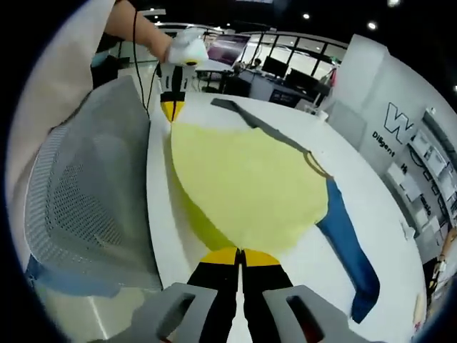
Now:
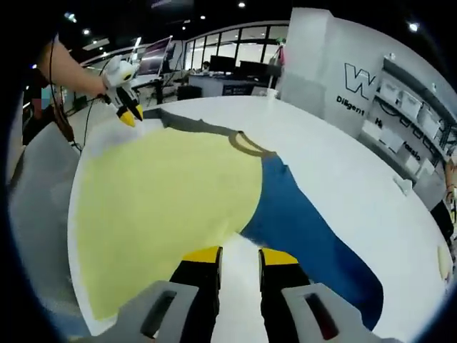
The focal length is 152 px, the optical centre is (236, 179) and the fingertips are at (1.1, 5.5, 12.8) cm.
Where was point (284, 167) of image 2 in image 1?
[338, 192]
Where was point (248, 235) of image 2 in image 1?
[320, 230]
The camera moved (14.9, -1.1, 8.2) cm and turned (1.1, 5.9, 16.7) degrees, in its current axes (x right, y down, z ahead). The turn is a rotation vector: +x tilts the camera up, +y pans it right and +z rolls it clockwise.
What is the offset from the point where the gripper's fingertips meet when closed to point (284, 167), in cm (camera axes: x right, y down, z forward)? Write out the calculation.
In image 1: (338, 192)
Lens distortion: too large to triangulate
Depth: about 31.0 cm
Right of the camera: about 10.1 cm
Down from the camera: about -2.4 cm
From the fingertips = (right, down, depth) - fingertips = (10.1, -2.4, 31.0) - (1.1, 5.5, 12.8) = (9.0, -7.9, 18.2) cm
Between the fingers? no
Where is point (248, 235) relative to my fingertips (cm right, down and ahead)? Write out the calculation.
In image 1: (320, 230)
Lens distortion: too large to triangulate
Depth: about 19.1 cm
Right of the camera: about 1.6 cm
Down from the camera: about 7.5 cm
From the fingertips = (right, down, depth) - fingertips = (1.6, 7.5, 19.1) - (1.1, 5.5, 12.8) = (0.5, 2.0, 6.3) cm
Between the fingers? no
